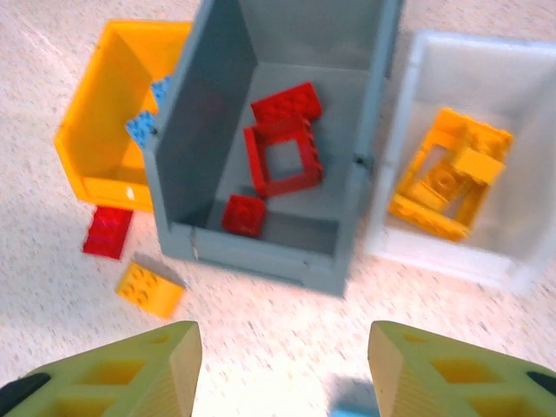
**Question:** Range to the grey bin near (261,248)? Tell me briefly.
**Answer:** Looks like 25.8 centimeters.

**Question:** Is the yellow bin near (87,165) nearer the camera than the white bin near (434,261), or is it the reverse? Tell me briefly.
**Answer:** The white bin, I think.

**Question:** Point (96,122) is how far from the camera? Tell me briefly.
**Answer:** Around 33.4 centimeters.

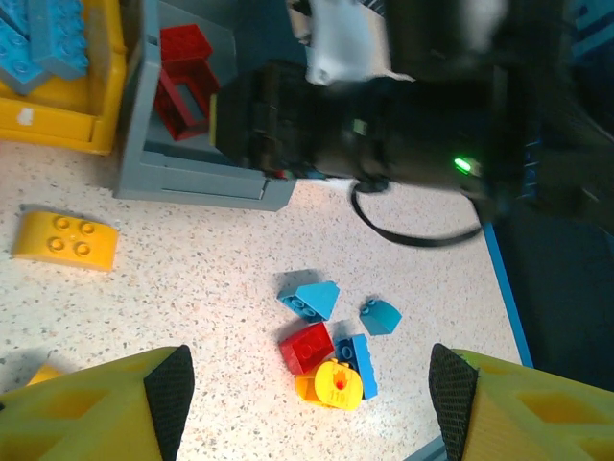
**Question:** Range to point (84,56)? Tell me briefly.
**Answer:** Looks like 29.8 centimeters.

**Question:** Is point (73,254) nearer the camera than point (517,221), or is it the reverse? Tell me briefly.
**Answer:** Point (73,254), I think.

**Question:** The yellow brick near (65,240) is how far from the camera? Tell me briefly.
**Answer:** Around 26.2 centimeters.

